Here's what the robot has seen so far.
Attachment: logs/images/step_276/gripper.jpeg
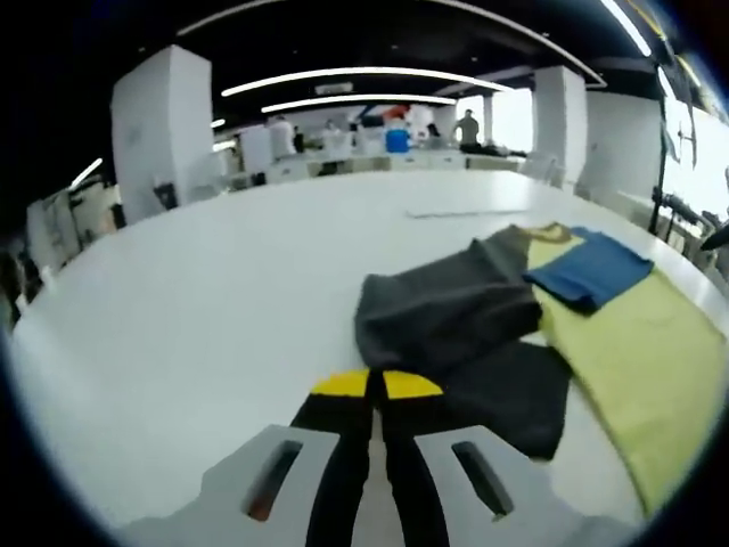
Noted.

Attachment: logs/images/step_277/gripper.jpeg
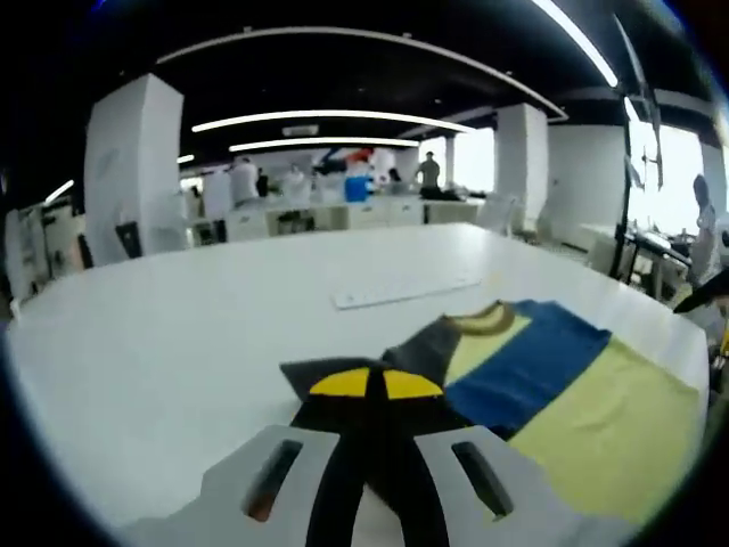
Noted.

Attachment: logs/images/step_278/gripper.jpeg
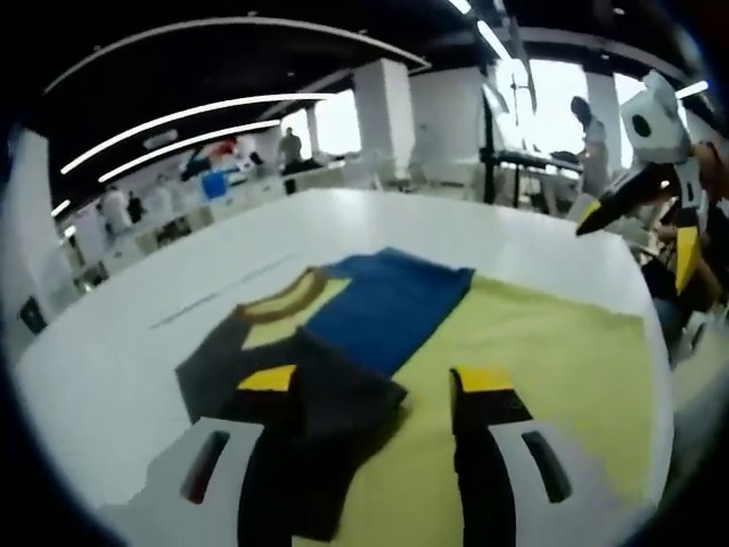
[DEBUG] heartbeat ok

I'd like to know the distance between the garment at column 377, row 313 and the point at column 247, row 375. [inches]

About 5.6 inches.

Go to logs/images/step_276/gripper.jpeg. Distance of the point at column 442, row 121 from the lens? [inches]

Close to 221.6 inches.

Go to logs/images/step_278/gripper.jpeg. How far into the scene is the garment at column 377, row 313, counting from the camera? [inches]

The depth is 9.6 inches.

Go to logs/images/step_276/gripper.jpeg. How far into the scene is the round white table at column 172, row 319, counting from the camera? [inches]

7.3 inches or so.

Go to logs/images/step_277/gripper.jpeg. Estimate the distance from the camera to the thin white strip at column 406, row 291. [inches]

17.6 inches from the camera.

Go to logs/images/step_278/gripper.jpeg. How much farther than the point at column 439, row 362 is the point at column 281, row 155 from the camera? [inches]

The point at column 281, row 155 is 157.2 inches farther back.

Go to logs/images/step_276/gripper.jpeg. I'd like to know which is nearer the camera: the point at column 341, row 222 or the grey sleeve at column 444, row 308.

That's the grey sleeve at column 444, row 308.

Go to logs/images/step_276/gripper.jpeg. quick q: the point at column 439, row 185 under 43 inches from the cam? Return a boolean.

True

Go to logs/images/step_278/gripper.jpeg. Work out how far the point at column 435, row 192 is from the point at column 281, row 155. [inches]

It's about 119.4 inches.

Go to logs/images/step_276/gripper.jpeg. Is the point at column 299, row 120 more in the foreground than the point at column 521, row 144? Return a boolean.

False

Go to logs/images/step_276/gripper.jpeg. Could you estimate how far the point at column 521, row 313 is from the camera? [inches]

Roughly 6.5 inches from the viewpoint.

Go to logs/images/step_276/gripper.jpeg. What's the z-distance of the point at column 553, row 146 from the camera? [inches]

Looks like 120.4 inches.

